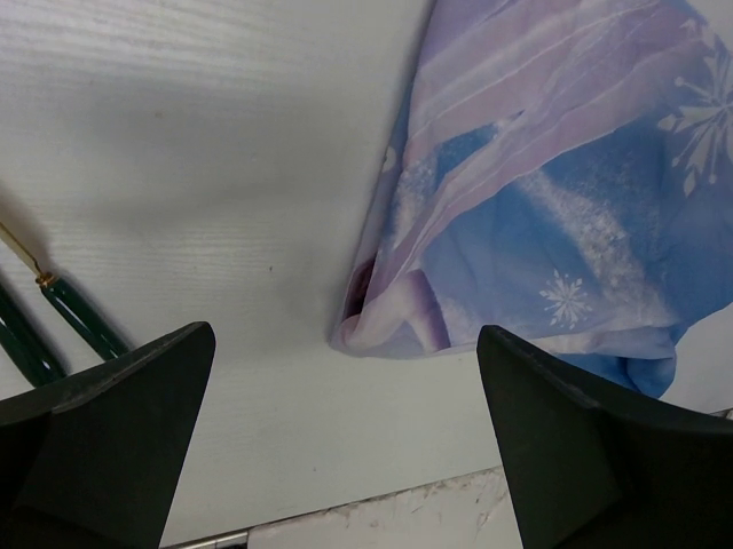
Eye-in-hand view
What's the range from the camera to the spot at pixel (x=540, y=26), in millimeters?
~247mm
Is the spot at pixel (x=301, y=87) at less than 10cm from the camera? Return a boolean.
false
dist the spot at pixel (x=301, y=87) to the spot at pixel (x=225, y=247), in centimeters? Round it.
~9cm
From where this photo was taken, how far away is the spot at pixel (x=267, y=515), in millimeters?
~312mm
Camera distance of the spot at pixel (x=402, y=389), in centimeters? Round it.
~32cm
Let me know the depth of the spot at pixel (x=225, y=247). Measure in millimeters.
~226mm
